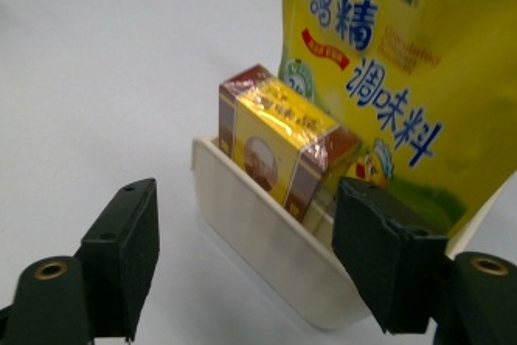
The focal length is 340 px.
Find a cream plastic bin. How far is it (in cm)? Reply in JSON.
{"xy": [295, 263], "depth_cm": 16.1}
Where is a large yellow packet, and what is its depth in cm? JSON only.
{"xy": [421, 64], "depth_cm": 12.2}
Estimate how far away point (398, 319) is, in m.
0.073
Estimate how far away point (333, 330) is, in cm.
20.6
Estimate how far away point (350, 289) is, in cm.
12.8
